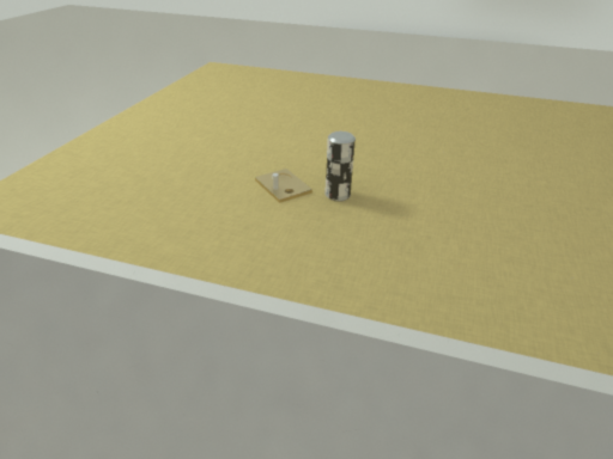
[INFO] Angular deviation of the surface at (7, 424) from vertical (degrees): 0
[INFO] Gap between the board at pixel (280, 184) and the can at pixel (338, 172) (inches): 1.1
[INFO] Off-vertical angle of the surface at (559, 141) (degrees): 90
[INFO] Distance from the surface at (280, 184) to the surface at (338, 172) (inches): 5.5
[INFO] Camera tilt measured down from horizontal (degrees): 35
